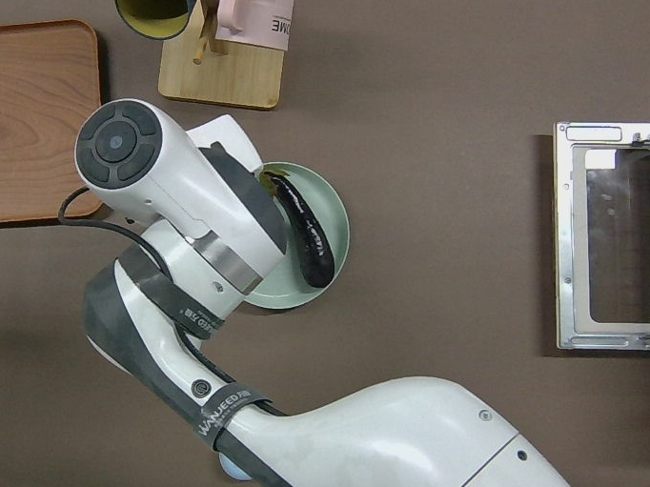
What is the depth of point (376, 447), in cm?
40.4
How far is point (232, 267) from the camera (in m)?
0.502
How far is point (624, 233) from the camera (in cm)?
85.0
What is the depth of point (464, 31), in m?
0.883
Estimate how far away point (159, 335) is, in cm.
49.3
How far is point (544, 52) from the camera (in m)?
0.879
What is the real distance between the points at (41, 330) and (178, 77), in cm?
37.6
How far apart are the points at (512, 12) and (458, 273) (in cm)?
36.4
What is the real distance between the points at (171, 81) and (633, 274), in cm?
65.6
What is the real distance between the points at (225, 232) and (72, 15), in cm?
54.1
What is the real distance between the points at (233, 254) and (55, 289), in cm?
43.5
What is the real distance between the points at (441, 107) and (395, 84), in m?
0.070
